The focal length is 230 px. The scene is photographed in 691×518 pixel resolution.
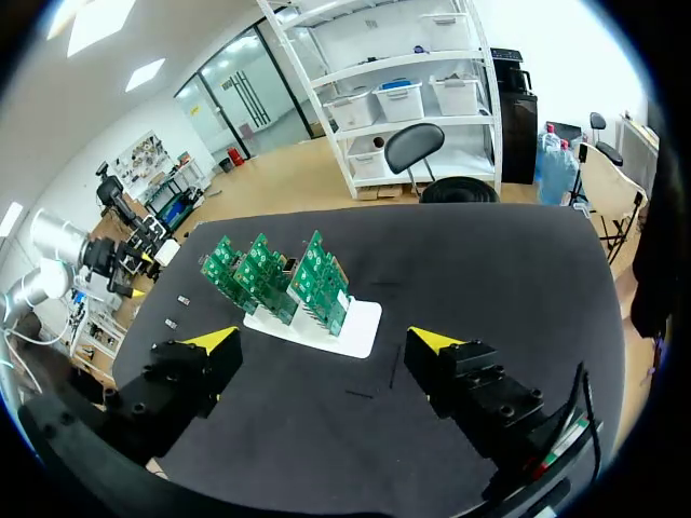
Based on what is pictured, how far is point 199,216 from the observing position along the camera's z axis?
3.10 meters

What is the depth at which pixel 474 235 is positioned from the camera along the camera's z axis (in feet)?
1.00

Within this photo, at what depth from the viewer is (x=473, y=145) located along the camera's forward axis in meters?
1.43

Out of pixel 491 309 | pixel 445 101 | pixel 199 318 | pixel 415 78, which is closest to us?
pixel 491 309

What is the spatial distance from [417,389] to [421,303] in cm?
11.1

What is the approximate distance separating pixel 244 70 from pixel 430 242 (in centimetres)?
383.0

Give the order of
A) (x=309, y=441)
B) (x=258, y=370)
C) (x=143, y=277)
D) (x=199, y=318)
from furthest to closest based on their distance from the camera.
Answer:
(x=143, y=277) > (x=199, y=318) > (x=258, y=370) > (x=309, y=441)

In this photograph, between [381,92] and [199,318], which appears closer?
[199,318]

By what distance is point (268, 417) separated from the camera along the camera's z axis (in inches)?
9.40

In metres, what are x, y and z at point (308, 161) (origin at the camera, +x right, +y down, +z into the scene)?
(-0.305, -1.168, 2.758)

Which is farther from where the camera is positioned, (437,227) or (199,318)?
(199,318)

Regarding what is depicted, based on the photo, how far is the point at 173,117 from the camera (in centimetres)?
307.1

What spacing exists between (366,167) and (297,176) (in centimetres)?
123.3

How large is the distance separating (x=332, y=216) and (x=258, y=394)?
14.53 inches

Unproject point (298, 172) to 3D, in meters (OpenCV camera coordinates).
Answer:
(-0.404, -0.969, 2.621)

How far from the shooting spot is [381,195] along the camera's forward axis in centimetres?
163.1

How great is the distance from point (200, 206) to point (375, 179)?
319.8 centimetres

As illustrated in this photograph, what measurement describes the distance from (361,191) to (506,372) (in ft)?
5.61

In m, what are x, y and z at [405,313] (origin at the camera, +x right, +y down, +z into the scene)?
(0.094, 0.079, 0.276)

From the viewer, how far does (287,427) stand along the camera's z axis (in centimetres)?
22.1

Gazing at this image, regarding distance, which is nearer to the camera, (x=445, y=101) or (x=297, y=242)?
(x=297, y=242)

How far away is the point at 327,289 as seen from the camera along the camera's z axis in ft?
0.76

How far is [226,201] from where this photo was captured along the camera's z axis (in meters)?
2.97
